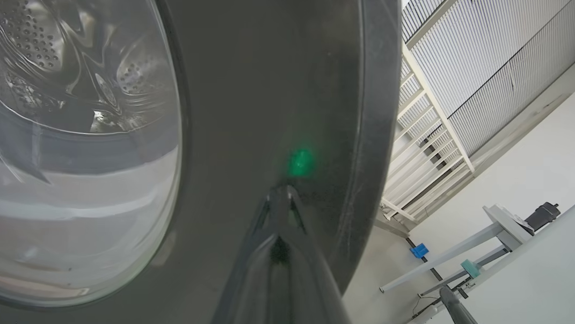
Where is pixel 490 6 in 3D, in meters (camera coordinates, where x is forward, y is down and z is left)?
(1.391, -0.894, -1.168)

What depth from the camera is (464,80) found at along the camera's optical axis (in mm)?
1693

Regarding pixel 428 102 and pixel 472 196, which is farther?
pixel 472 196

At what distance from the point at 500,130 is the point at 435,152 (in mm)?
687

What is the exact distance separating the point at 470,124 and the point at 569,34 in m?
0.902

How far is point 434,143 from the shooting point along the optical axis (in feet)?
6.441

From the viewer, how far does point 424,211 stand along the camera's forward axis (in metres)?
2.449

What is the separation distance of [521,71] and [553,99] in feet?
1.511

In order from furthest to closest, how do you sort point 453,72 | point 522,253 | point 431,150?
point 431,150, point 453,72, point 522,253

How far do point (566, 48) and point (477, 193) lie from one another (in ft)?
4.131

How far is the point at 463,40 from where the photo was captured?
4.870 ft

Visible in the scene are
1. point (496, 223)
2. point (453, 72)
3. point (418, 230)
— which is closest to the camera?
point (496, 223)

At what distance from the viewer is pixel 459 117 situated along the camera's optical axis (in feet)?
6.196

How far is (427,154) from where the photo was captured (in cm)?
202.0

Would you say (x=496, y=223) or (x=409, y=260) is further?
(x=409, y=260)

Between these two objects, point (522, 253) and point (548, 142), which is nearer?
point (522, 253)

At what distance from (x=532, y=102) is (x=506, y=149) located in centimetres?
45.3

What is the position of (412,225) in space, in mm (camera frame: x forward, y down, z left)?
(2537, 618, -1209)

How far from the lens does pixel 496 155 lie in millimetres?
2117

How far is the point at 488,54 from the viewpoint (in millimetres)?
1621

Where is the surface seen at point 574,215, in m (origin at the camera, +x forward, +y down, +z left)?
(0.886, 0.194, -1.023)

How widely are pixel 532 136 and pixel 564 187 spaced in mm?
452

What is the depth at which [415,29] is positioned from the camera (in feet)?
4.374
